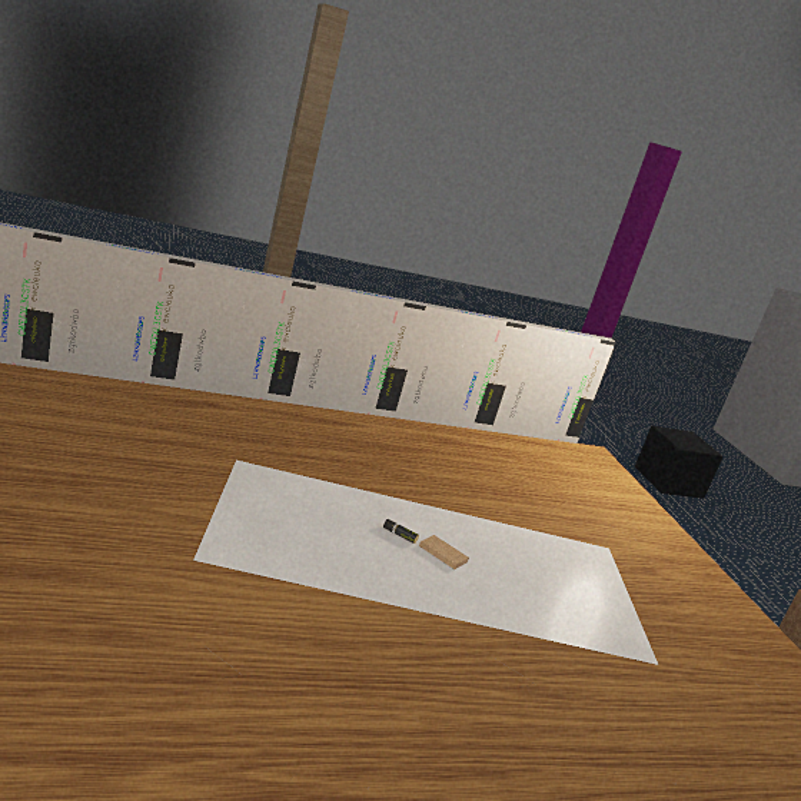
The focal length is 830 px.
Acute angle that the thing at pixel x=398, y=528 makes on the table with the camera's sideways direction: 28 deg
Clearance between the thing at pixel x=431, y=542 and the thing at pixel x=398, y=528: 0.7 centimetres
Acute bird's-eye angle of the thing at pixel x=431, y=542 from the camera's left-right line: 39 deg
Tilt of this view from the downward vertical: 69 deg
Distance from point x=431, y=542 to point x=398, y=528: 4.9 centimetres
